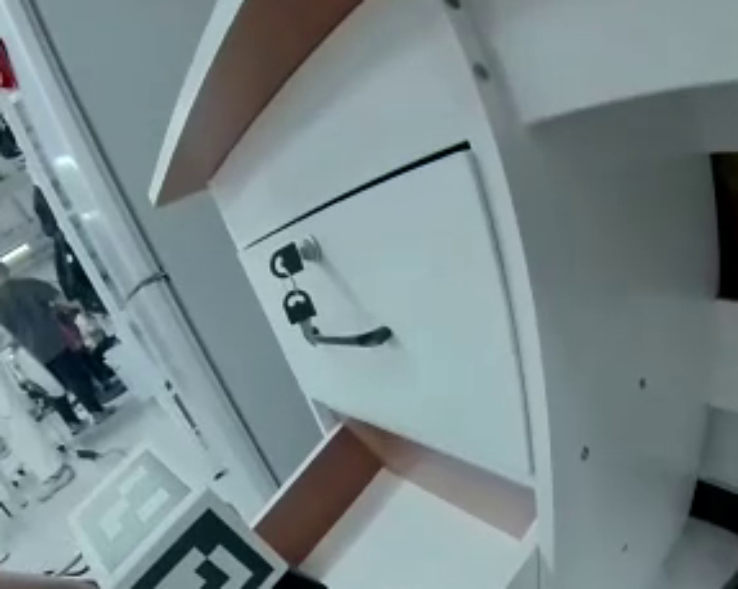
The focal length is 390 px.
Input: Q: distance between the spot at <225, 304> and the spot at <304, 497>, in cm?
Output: 50.1
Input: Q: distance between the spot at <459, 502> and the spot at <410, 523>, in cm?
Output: 6.8
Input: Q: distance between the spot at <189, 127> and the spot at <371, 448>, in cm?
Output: 41.3
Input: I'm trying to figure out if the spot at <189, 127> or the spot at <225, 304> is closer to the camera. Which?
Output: spot at <189, 127>
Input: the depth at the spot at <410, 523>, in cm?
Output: 40.5
